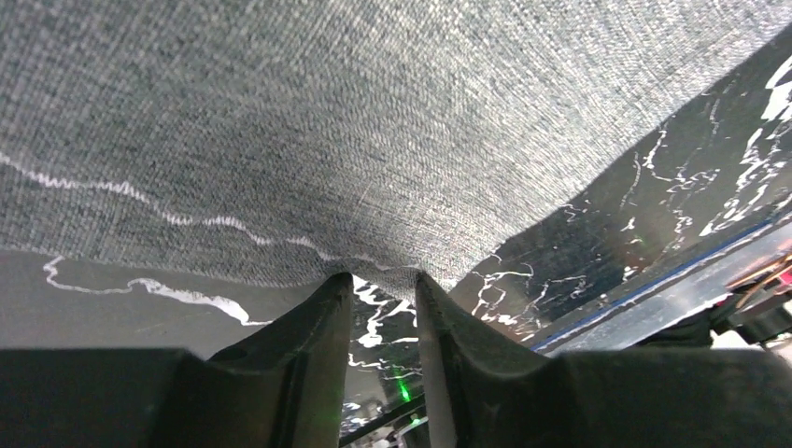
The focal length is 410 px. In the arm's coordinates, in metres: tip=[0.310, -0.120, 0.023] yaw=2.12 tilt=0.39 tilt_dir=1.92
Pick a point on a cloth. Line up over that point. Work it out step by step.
Cloth: at (273, 144)
Where the gripper would land: (377, 264)
Gap right in the image ≈ -0.023 m
Gap up in the image ≈ 0.067 m
Image right, in the arm's axes = (cos(yaw), sin(yaw)) = (cos(2.12), sin(2.12)) = (-0.522, 0.853)
Image up, in the arm's axes = (-sin(yaw), cos(yaw)) = (-0.853, -0.522)
Move = gap right × image right + gap up × image up = -0.023 × (-0.522, 0.853) + 0.067 × (-0.853, -0.522) = (-0.045, -0.055) m
Target = tip + move = (0.310, -0.120) + (-0.045, -0.055) = (0.265, -0.175) m
Distance to move = √((-0.045)² + (-0.055)²) = 0.071 m
Already lined up (within 0.02 m)? 0.071 ≥ 0.02, so no
